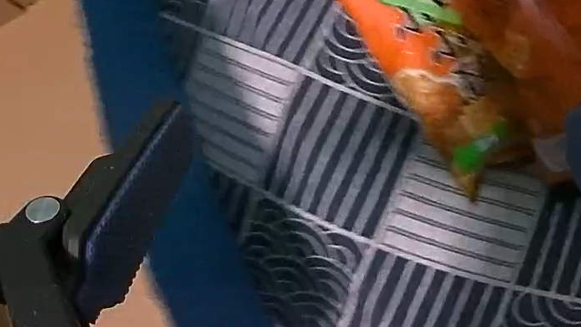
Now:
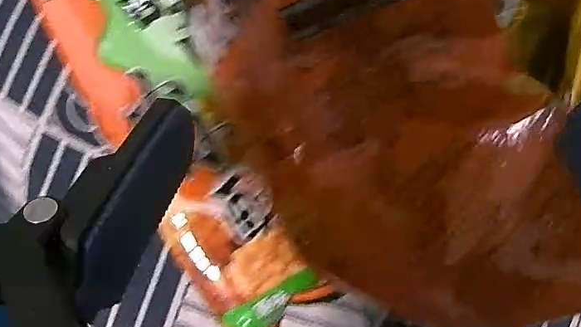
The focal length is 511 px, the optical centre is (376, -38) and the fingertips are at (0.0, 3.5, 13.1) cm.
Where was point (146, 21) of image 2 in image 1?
out of view
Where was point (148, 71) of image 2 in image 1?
[408, 7]
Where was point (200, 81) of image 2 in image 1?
[440, 12]
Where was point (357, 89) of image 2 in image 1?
out of view
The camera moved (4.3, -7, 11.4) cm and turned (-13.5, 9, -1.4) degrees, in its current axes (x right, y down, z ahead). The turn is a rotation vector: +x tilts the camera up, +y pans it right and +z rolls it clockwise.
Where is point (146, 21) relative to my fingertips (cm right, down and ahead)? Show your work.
Same point in image 1: out of view, so can't triangulate
Estimated depth ~ 14.6 cm
Right of the camera ~ -7.1 cm
Down from the camera ~ 1.8 cm
From the fingertips = (right, down, depth) - fingertips = (-7.1, 1.8, 14.6) - (0.0, 3.5, 13.1) = (-7.1, -1.7, 1.5) cm
Is that point where the fingertips would close? no
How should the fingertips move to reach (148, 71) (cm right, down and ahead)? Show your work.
Same point in image 1: (408, 7)
Lens distortion: significant, but it mostly cancels in the depth
With the camera's turn undone = (408, 7) rotated by (13.5, -9, 1.4) degrees = (327, -115)
Shift in y = -115 - 71 = -186 px
Pixels from centre = -115 - (-38) = -77 px
Depth = (focal length * move down - pixels from centre * move ahead) / shift = (511 * (-7) - (-77) * 11.4) / (-186) = (-3577 - (-877.8)) / (-186) = -2699.2 / (-186) = 14.5 cm
Right of the camera ~ -7.1 cm
Down from the camera ~ 3.4 cm
From the fingertips = (right, down, depth) - fingertips = (-7.1, 3.4, 14.5) - (0.0, 3.5, 13.1) = (-7.1, -0.1, 1.4) cm
Is that point where the fingertips would close? no
